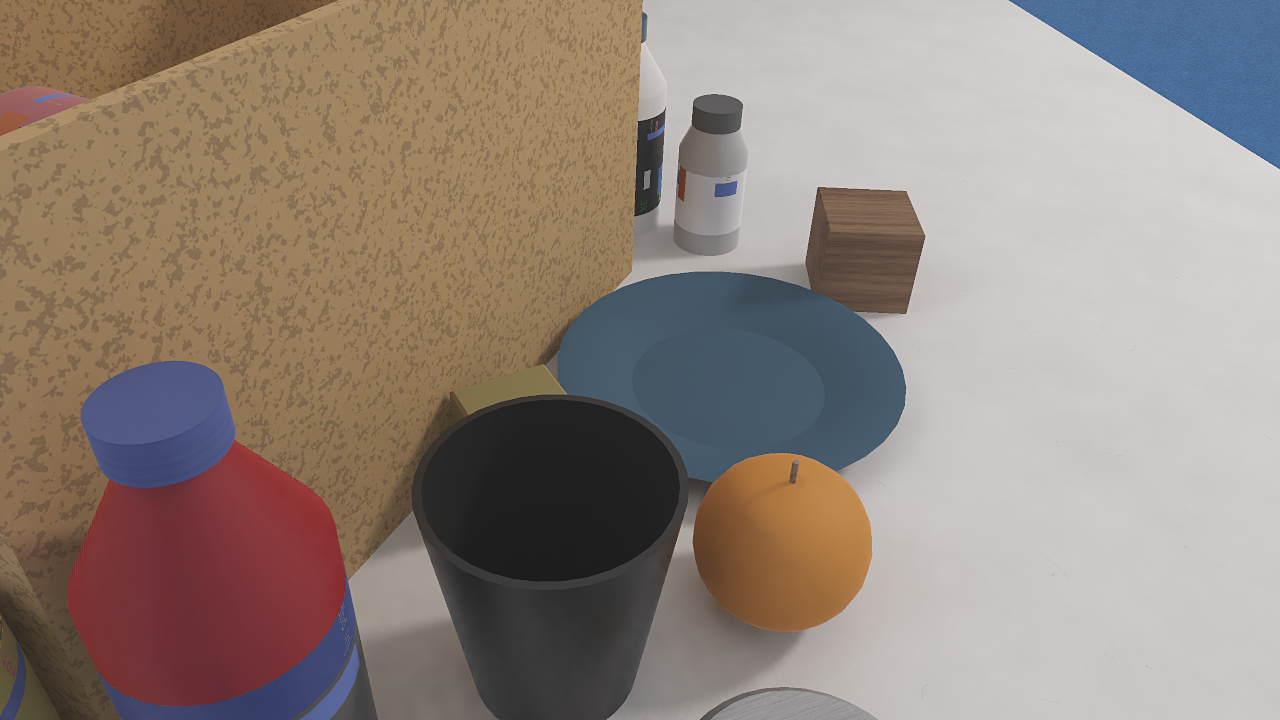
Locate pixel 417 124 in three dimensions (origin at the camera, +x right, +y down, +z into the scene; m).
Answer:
(-0.081, -0.086, 0.354)

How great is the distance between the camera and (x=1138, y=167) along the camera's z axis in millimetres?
751

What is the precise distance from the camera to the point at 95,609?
0.751 ft

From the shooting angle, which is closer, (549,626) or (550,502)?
(549,626)

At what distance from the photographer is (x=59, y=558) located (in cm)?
26.1

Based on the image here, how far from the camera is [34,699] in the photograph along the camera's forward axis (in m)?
0.263

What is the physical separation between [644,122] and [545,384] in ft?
0.734

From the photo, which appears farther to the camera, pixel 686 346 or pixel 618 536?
pixel 686 346

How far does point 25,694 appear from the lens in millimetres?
257

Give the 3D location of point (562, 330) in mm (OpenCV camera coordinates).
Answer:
(-42, -16, 528)

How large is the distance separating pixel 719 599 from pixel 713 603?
2.8cm

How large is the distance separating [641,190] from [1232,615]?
39.0 centimetres

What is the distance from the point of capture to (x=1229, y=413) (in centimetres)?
51.1

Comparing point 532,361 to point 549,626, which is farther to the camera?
point 532,361

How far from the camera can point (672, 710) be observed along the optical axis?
1.173ft

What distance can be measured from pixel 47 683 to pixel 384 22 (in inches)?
9.16

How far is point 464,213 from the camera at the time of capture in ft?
1.316

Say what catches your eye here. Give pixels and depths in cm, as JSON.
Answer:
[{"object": "block", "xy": [864, 248], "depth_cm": 54.7}, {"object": "bottle", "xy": [711, 178], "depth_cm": 58.6}]
